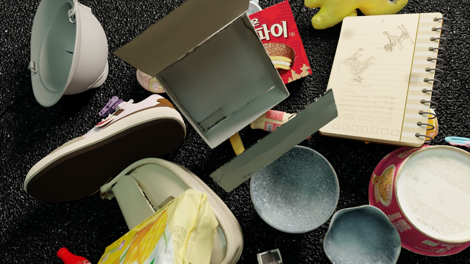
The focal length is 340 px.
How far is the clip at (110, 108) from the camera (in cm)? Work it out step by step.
Opposite edges: (118, 97), (101, 116)
True size across the view ≈ 5.0 cm
Apparent size = √((118 - 101)² + (116 - 97)²) = 25 px
Depth = focal length × true size / apparent size = 340 × 5.0 / 25 = 68.0 cm
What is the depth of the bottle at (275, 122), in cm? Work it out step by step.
Opposite edges: (250, 127), (296, 114)
True size across the view ≈ 8.3 cm
Apparent size = √((296 - 250)² + (127 - 114)²) = 48 px
Depth = focal length × true size / apparent size = 340 × 8.3 / 48 = 58.8 cm
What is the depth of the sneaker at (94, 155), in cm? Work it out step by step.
Opposite edges: (27, 192), (176, 110)
True size across the view ≈ 30.8 cm
Apparent size = √((176 - 27)² + (192 - 110)²) = 170 px
Depth = focal length × true size / apparent size = 340 × 30.8 / 170 = 61.6 cm
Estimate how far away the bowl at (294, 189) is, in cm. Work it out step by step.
Opposite edges: (259, 216), (332, 167)
True size across the view ≈ 14.3 cm
Apparent size = √((332 - 259)² + (216 - 167)²) = 88 px
Depth = focal length × true size / apparent size = 340 × 14.3 / 88 = 55.2 cm
